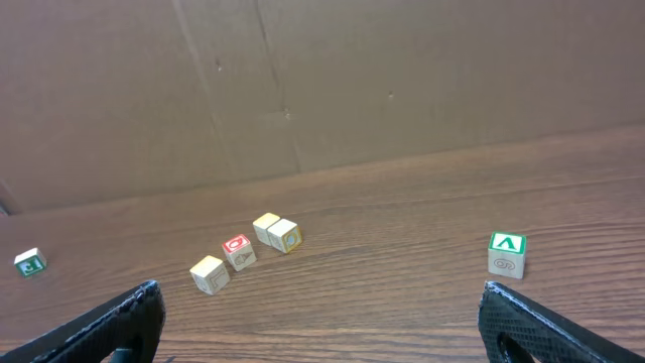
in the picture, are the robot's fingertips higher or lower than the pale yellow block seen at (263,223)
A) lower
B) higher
A
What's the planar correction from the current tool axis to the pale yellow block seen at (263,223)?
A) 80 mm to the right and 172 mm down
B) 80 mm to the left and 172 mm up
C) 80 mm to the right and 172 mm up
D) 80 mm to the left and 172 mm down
D
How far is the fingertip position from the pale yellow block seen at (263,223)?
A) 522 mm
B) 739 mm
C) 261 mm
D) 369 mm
D
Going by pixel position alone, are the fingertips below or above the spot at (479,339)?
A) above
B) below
A
